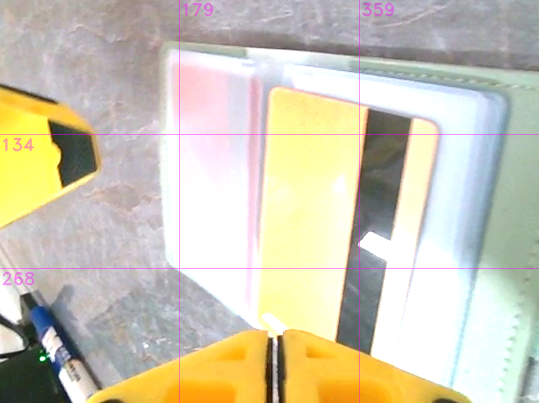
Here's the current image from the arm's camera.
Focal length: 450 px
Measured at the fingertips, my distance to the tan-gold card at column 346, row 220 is 5.0 cm.
